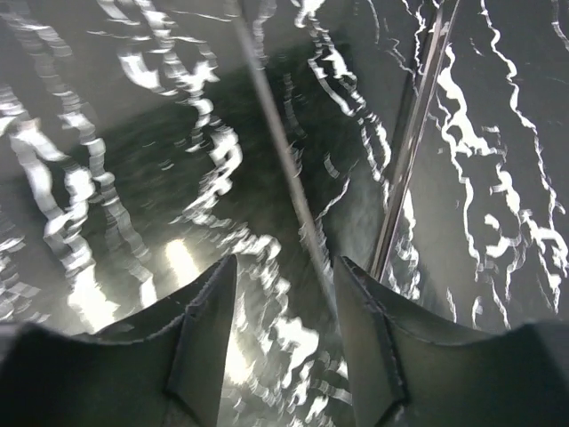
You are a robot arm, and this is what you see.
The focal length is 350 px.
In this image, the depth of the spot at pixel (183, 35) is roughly 216 millimetres.
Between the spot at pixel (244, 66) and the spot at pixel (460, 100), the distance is 140 millimetres.
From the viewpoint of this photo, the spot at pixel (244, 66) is 220 millimetres away.
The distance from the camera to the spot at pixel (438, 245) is 245 millimetres.
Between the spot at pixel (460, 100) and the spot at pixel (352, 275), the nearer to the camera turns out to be the spot at pixel (352, 275).
